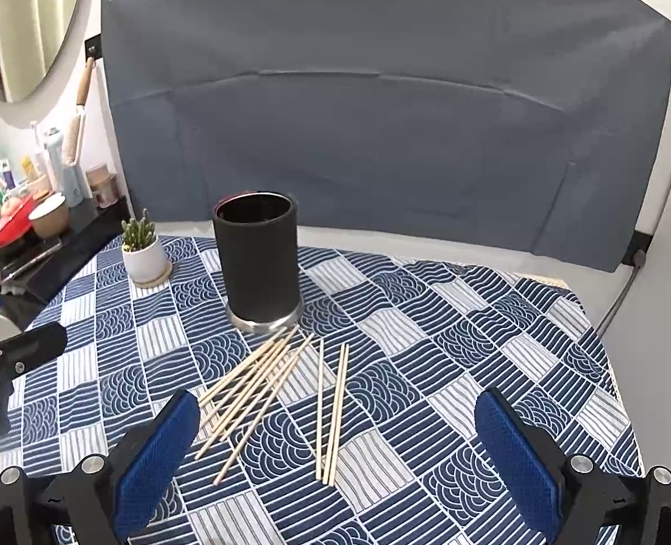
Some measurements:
How much farther away does pixel 188,219 sit than pixel 367,503? Answer in a sentence.
Pixel 188,219 is 46.2 centimeters farther back.
Report the depth value at pixel 184,47. Tell me briefly.
50.4 centimeters.
Please report the distance between the lens and pixel 449,289. Answer in a sentence.
Its depth is about 53.4 centimeters.
I want to know how far pixel 281,283 is from pixel 99,99. Tell me briefly.
65.6 centimeters
